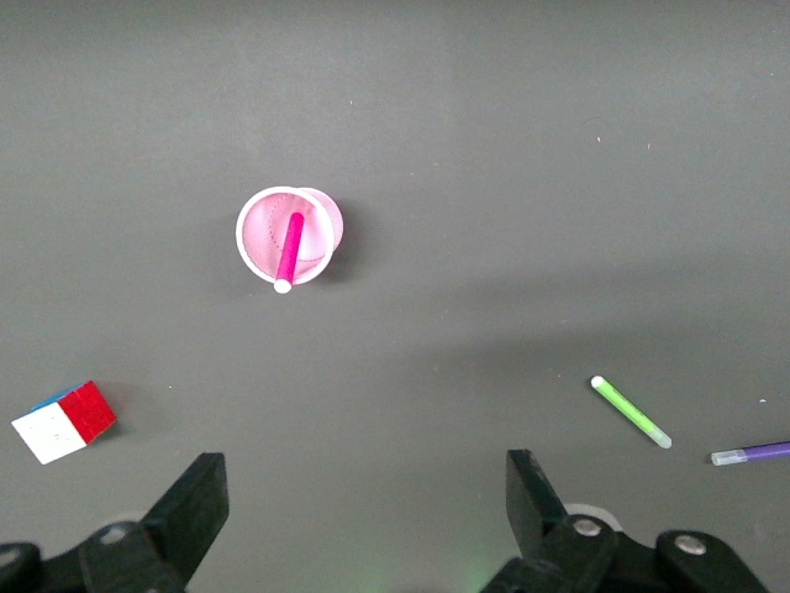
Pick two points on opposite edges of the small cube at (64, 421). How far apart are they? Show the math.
True size ≈ 6.5 cm
Opposite edges: (50, 398), (81, 447)
Size in the image = sqrt((81 - 50)^2 + (447 - 398)^2) = 58 px
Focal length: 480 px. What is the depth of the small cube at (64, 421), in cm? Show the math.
Depth = focal length * true size / size in the image = 480 * 6.5 / 58 = 53.8 cm
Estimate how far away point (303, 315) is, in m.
0.557
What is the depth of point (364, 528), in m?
0.630
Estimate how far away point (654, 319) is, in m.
0.557
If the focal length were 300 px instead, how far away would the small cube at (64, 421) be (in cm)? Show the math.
Depth = focal length * true size / size in the image = 300 * 6.5 / 58 = 33.6 cm
